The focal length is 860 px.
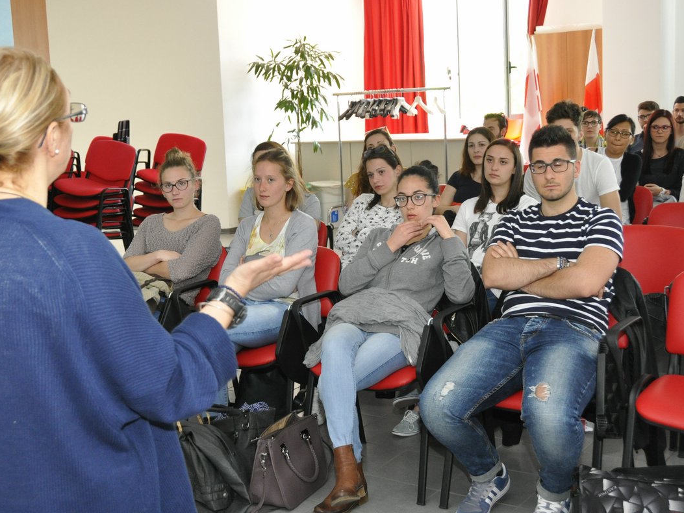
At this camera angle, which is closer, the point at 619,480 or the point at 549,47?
the point at 619,480

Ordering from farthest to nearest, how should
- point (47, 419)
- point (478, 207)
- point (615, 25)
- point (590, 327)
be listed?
point (615, 25)
point (478, 207)
point (590, 327)
point (47, 419)

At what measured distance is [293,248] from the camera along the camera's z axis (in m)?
3.85

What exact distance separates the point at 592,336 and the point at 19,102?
2.32 meters

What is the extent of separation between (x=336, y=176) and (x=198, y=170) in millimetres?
2179

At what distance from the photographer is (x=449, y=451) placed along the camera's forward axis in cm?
311

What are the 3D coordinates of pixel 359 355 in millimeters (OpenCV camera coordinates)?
(65, 374, 3258)

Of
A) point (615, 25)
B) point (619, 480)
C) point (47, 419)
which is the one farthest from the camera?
point (615, 25)

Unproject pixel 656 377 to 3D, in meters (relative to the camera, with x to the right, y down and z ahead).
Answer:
(1.09, 0.42, 3.05)

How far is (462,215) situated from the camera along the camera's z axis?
4.24 metres

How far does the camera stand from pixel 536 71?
37.2 feet

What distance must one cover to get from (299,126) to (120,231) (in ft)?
9.87

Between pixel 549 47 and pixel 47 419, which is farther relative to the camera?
pixel 549 47

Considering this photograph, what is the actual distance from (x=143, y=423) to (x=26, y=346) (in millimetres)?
240

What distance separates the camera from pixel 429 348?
320 centimetres

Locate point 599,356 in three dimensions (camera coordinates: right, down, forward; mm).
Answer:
(837, 325, 2863)

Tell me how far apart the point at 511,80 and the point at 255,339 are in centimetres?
947

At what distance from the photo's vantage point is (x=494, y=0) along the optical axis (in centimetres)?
1224

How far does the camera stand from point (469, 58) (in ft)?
41.5

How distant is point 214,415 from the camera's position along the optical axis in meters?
3.36

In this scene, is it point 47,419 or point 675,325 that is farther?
point 675,325

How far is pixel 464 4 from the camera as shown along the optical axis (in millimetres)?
12531

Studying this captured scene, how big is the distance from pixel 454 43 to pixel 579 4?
1.89m
